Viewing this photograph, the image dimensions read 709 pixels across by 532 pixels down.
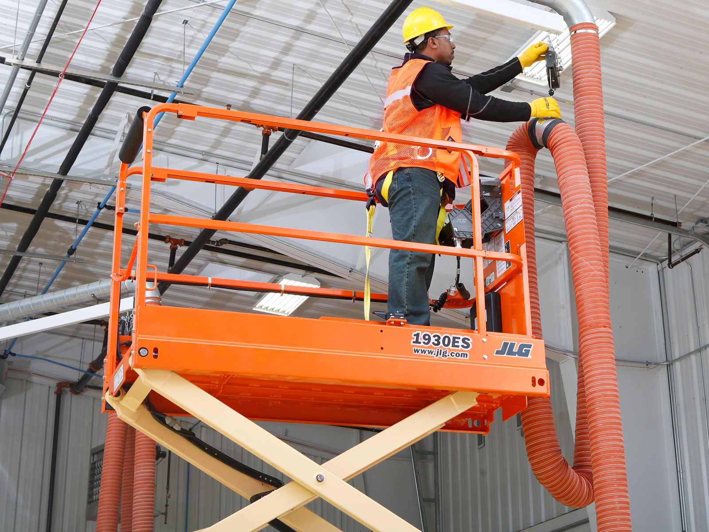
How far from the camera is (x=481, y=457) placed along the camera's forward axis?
1891 centimetres

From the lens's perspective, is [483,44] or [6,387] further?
[6,387]

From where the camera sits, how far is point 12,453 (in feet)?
61.4

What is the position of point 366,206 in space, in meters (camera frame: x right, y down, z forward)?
(0.10, -0.49, 6.46)

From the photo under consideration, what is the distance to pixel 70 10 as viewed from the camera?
1059 cm

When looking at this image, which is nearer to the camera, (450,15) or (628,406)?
(450,15)

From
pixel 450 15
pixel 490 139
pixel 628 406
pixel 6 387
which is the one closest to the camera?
pixel 450 15

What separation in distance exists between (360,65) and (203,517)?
43.7ft

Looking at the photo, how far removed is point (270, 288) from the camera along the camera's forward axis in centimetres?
691

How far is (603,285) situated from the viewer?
616 cm

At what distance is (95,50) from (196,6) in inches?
90.1

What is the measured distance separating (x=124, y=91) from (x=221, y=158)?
2.11m

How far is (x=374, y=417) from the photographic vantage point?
6332mm

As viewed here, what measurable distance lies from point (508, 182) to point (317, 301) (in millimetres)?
12324

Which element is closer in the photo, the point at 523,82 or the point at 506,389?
the point at 506,389

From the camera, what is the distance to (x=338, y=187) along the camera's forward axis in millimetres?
13391

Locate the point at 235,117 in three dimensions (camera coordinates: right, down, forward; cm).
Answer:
(-82, -102, 536)

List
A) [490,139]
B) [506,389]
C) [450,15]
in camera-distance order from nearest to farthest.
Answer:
[506,389] → [450,15] → [490,139]

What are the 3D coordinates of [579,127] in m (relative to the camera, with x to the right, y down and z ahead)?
(2.01, -1.24, 6.95)

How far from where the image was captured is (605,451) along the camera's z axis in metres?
5.73

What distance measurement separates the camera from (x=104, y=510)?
1227 cm

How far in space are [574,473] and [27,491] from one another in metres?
15.9

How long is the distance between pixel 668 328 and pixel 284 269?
777 cm
